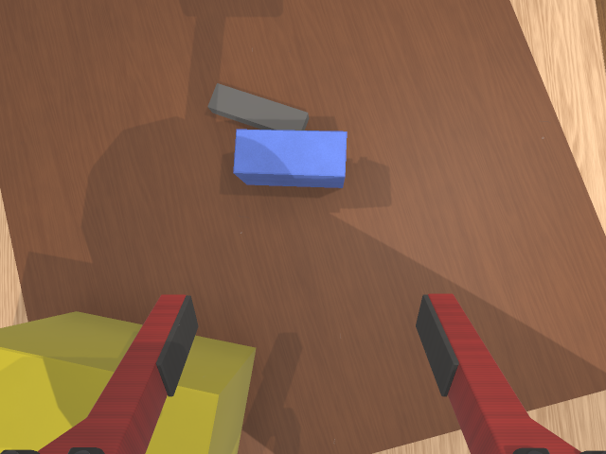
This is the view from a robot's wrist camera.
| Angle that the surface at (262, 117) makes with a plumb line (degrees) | 90 deg |
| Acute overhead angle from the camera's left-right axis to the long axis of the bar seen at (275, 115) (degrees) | 20 deg |
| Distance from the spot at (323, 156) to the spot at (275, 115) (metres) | 0.06 meters |
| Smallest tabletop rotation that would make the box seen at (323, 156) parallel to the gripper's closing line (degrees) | 3 deg |
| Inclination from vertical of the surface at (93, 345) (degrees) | 0 deg |
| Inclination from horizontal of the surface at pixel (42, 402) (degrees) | 0 deg |
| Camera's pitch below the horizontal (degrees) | 83 deg |
